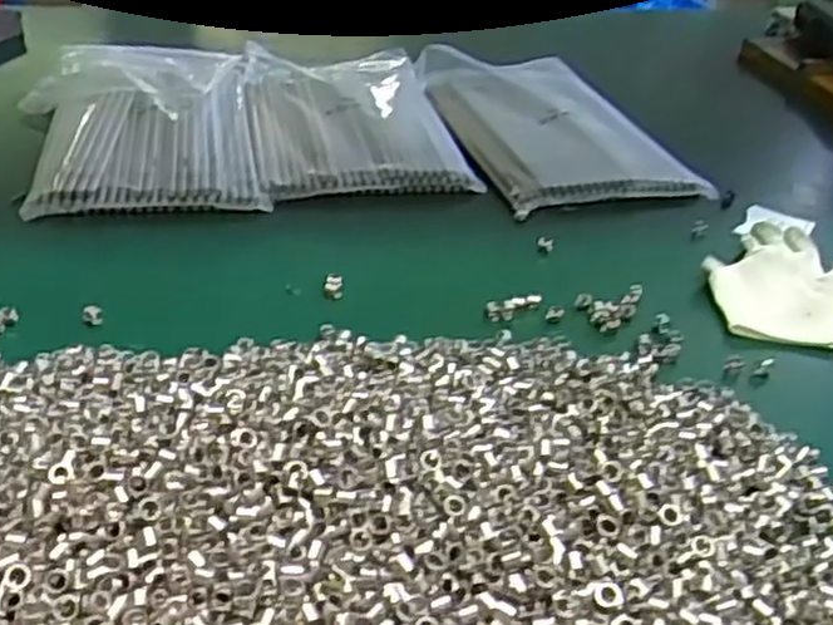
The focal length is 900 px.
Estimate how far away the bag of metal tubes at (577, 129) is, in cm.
88.3
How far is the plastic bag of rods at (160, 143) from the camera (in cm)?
83.1
